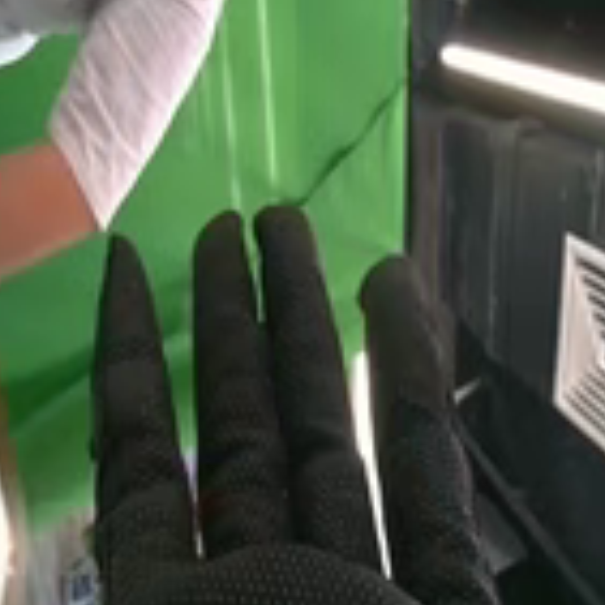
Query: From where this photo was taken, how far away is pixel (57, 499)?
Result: 1.22 meters
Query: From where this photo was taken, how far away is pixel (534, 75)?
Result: 1.80 meters
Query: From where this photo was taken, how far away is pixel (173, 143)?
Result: 1.23 meters
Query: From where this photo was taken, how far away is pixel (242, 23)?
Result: 1.23 meters
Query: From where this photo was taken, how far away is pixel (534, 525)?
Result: 2.31 meters
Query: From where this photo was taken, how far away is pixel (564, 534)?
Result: 2.20 meters
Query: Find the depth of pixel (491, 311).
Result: 2.16 meters
